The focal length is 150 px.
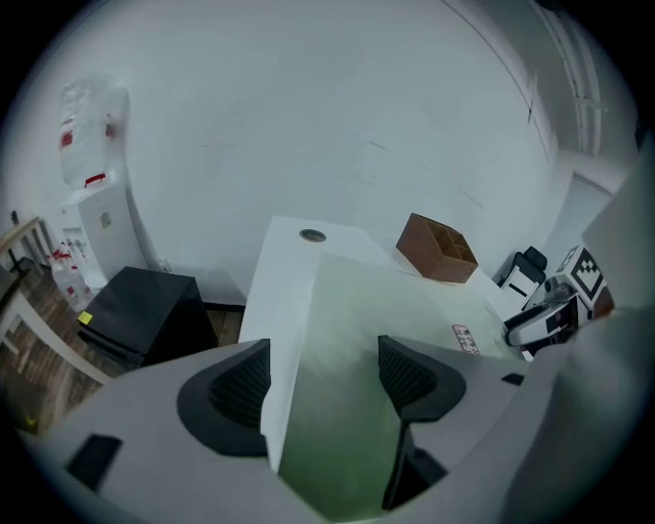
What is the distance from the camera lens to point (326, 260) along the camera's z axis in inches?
11.93

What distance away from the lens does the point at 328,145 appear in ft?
1.668

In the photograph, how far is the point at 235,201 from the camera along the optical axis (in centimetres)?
56.1

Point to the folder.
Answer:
[379,329]

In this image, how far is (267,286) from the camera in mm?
213

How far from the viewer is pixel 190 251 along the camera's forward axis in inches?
25.01

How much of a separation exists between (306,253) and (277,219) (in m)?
0.184

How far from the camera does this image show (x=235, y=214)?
594mm

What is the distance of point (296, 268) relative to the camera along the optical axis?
0.857 feet

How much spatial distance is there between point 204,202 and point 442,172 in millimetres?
1146

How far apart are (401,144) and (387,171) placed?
0.138 meters

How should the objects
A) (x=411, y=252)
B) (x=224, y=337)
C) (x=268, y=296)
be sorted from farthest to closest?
(x=224, y=337) → (x=411, y=252) → (x=268, y=296)

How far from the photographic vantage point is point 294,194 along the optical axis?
600 millimetres

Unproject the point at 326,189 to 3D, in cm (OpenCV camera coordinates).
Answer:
(0.1, -30.6, 61.1)

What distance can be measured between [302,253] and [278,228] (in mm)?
121

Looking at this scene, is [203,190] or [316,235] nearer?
[316,235]

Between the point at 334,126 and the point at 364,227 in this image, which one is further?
the point at 364,227

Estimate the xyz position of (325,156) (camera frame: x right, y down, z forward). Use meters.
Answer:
(-0.003, -0.415, 0.530)
